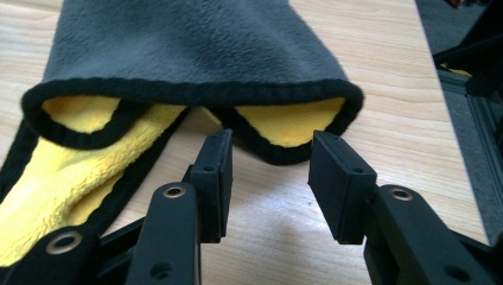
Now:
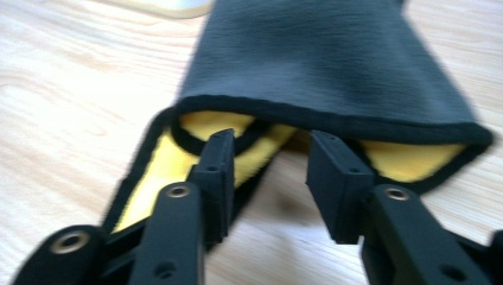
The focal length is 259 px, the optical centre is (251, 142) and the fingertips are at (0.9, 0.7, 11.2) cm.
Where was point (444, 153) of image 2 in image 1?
[324, 114]
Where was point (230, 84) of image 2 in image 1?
[90, 67]
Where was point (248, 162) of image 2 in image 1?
[127, 147]
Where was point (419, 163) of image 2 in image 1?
[303, 126]
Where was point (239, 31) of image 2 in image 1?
[94, 10]
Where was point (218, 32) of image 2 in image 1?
[75, 13]
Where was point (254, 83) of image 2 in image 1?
[113, 63]
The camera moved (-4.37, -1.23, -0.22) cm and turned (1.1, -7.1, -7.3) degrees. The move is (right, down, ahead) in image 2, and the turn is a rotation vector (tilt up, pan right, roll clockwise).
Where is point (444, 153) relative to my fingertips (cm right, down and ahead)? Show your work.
Match in image 1: (324, 114)
Lens distortion: small
Corrected for the turn = (324, 114) rotated by (-1.1, 7.1, 7.3) degrees = (363, 130)
Disparity in x = 363 - 444 = -81 px
Pixels from centre = 363 - 251 = 112 px
Depth = (focal length × move right - pixels from centre × move ahead) / disparity = (259 × (-4.37) - 112 × (-0.22)) / (-81) = (-1131.83 - (-24.64)) / (-81) = -1107.19 / (-81) = 13.7 cm
Right of the camera = (x - centre x) × depth / focal length = (444 - 251) × 13.7 / 259 = 10.2 cm
Down from the camera = (y - centre y) × depth / focal length = (153 - 142) × 13.7 / 259 = 0.6 cm
From the fingertips = (right, down, depth) - fingertips = (10.2, 0.6, 13.7) - (0.9, 0.7, 11.2) = (9.3, -0.1, 2.5) cm
Would the fingertips close on that exact spot? no
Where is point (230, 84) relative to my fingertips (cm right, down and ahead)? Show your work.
Match in image 1: (90, 67)
Lens distortion: small
Corrected for the turn = (90, 67) rotated by (-1.1, 7.1, 7.3) degrees = (142, 60)
Disparity in x = 142 - 230 = -88 px
Pixels from centre = 142 - 251 = -109 px
Depth = (focal length × move right - pixels from centre × move ahead) / disparity = (259 × (-4.37) - (-109) × (-0.22)) / (-88) = (-1131.83 - 23.98) / (-88) = -1155.81 / (-88) = 13.1 cm
Right of the camera = (x - centre x) × depth / focal length = (230 - 251) × 13.1 / 259 = -1.1 cm
Down from the camera = (y - centre y) × depth / focal length = (84 - 142) × 13.1 / 259 = -2.9 cm
From the fingertips = (right, down, depth) - fingertips = (-1.1, -2.9, 13.1) - (0.9, 0.7, 11.2) = (-2.0, -3.6, 1.9) cm
Would the fingertips close on that exact spot? no
